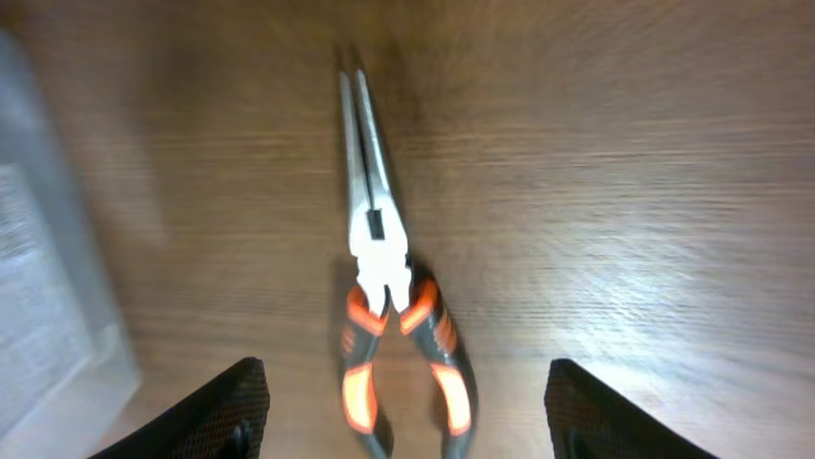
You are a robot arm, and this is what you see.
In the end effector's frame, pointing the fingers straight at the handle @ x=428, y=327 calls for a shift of 0.9 centimeters to the right and 2.2 centimeters down.
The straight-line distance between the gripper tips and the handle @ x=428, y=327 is 5.4 centimeters.
